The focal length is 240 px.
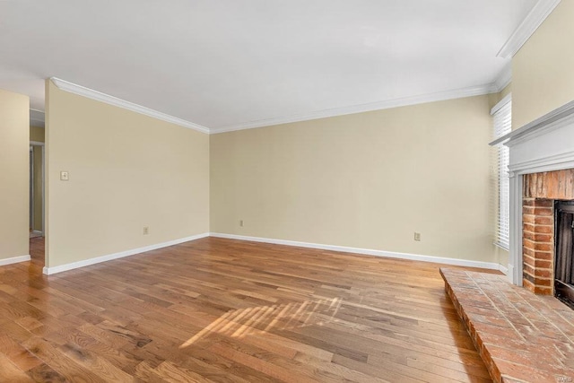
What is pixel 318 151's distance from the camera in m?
4.16

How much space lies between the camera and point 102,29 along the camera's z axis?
1.99m

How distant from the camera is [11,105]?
3320 mm

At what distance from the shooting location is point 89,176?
3.31 metres

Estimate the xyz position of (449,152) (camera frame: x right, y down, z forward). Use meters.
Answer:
(2.24, -0.53, 3.29)

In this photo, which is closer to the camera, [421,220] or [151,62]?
[151,62]

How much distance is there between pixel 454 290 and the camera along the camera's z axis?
2035 millimetres

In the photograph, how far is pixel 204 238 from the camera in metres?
5.05

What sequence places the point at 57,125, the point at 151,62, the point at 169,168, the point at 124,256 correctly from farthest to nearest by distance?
the point at 169,168
the point at 124,256
the point at 57,125
the point at 151,62

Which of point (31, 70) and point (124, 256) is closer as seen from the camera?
point (31, 70)

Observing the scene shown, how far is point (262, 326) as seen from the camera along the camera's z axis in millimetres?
1826

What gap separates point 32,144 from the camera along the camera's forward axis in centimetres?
488

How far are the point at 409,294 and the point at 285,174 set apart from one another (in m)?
2.77

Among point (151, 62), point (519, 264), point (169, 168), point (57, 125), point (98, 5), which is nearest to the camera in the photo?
point (98, 5)

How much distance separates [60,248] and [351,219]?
13.1 ft

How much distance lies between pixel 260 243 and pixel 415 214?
8.87 feet

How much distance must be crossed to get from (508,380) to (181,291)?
2471mm

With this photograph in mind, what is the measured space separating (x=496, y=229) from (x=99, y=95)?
5614 millimetres

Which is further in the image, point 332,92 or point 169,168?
point 169,168

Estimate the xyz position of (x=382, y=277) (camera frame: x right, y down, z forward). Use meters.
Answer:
(1.12, 1.01, 2.80)

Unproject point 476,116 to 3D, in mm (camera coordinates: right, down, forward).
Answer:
(2495, -991, 3145)

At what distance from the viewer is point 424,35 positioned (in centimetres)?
208

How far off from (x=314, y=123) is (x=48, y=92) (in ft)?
11.9
